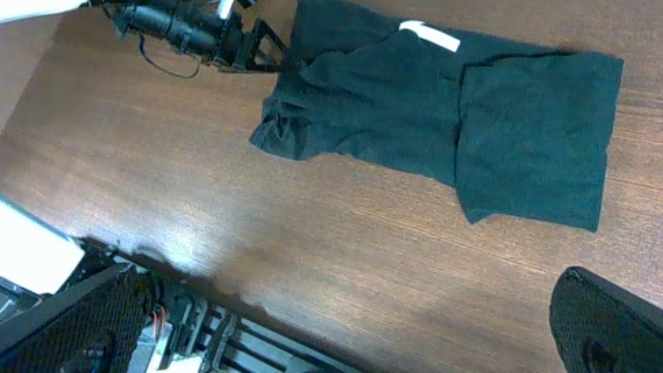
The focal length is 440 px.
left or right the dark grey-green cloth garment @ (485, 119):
right
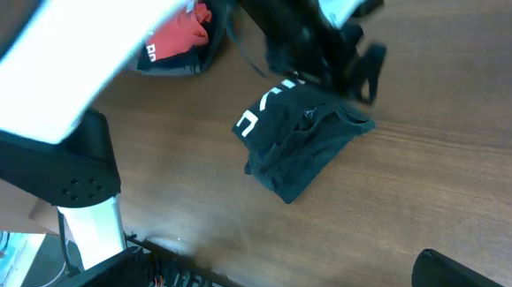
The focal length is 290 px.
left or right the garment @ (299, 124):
right
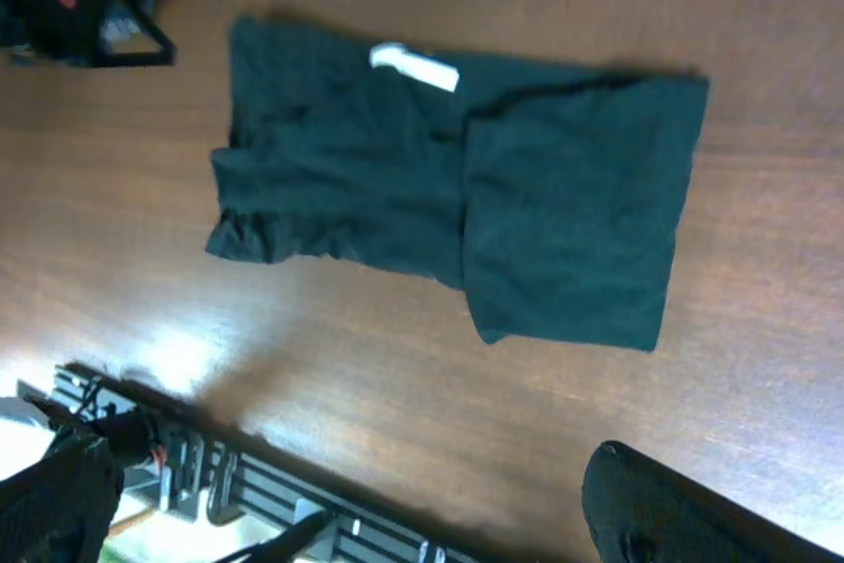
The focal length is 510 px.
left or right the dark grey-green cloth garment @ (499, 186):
right
